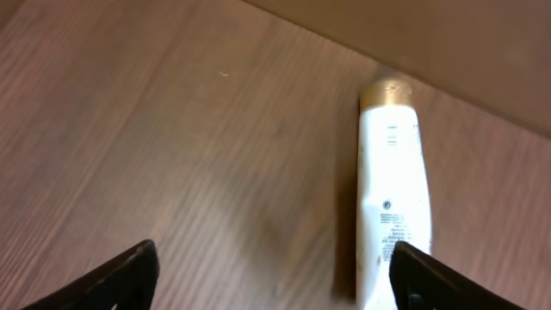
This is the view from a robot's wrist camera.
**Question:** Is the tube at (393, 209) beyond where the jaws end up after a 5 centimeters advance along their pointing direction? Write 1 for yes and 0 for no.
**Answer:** 1

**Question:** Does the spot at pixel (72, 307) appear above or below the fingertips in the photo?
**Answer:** below

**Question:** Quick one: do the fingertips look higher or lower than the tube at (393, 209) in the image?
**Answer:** lower

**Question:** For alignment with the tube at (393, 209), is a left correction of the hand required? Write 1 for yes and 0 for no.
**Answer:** 0

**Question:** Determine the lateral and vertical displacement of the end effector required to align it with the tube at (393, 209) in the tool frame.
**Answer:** 9.8 centimeters right; 6.6 centimeters down

